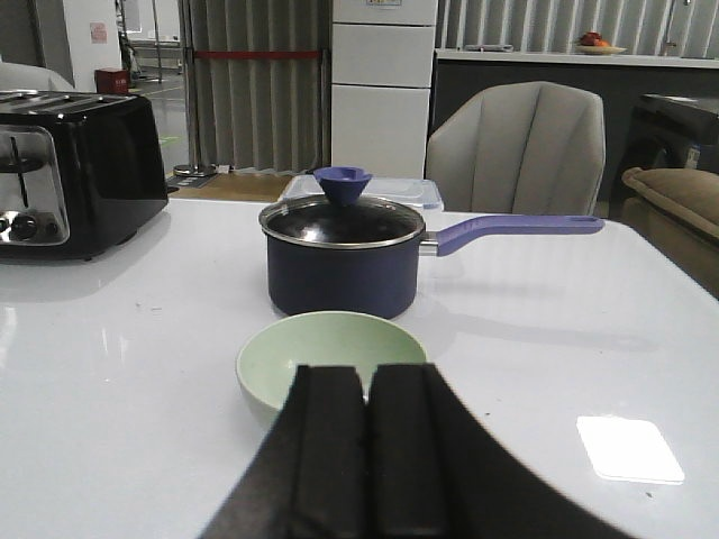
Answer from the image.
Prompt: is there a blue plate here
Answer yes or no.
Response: No.

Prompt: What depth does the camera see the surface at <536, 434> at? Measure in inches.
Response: 16.2 in.

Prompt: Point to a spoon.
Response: This photo doesn't show any spoon.

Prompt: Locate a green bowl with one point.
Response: <320, 355>

